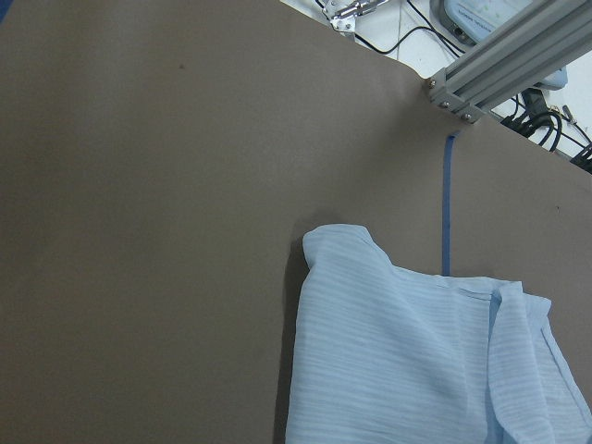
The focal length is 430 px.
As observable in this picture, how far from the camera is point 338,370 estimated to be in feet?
1.030

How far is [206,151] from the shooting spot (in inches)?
12.77

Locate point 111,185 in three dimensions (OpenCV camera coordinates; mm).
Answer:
(-122, -26, 284)

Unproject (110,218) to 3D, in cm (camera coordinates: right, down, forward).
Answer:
(-12.0, -0.4, 27.8)

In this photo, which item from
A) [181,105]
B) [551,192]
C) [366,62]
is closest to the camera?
[181,105]

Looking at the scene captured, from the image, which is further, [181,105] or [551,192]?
[551,192]

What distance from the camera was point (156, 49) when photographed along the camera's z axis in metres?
0.329

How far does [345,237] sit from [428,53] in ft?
1.525

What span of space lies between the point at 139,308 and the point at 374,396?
0.183 meters

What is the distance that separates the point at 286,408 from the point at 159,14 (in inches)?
12.33

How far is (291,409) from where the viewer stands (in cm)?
29.1

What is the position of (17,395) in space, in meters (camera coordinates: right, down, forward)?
(-0.150, 0.092, 0.230)

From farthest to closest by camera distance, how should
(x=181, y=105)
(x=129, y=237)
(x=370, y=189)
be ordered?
(x=370, y=189), (x=181, y=105), (x=129, y=237)

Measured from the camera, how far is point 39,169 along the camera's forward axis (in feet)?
0.875

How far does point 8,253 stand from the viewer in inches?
9.71

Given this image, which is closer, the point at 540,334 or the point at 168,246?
the point at 168,246

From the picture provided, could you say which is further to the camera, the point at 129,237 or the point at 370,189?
the point at 370,189

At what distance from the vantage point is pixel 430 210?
41.9 cm

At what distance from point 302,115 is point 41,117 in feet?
0.653

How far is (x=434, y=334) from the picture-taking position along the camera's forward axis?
35.6 cm

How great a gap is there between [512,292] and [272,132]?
0.270 metres

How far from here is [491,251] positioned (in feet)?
1.458

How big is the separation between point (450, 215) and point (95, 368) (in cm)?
33.7
